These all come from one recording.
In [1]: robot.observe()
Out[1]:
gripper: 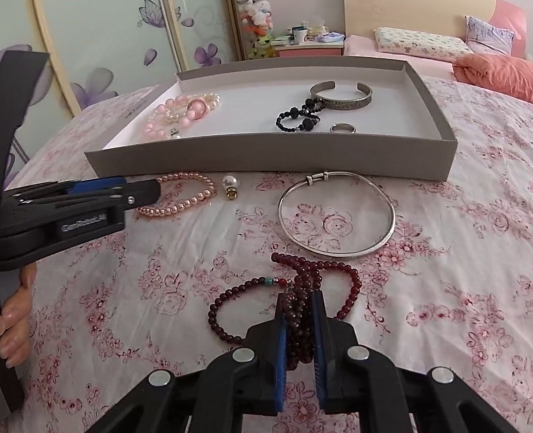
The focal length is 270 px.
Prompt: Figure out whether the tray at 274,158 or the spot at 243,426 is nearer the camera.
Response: The spot at 243,426

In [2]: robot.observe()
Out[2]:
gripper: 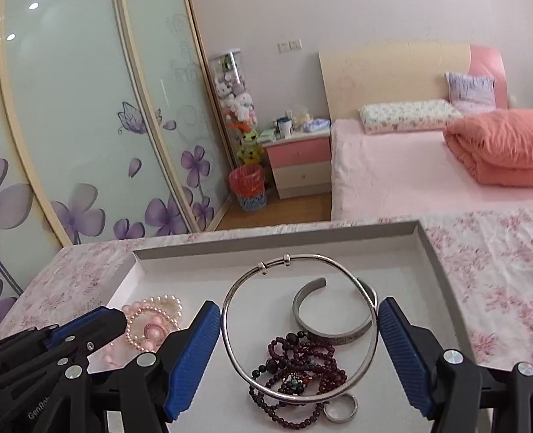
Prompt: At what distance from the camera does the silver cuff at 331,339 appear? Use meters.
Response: 0.174 meters

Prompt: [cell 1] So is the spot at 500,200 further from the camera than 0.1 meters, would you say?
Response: Yep

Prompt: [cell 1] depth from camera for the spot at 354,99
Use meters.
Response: 0.266 meters

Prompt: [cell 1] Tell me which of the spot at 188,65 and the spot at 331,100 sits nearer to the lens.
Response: The spot at 331,100

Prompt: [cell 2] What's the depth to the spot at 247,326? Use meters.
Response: 0.214 meters

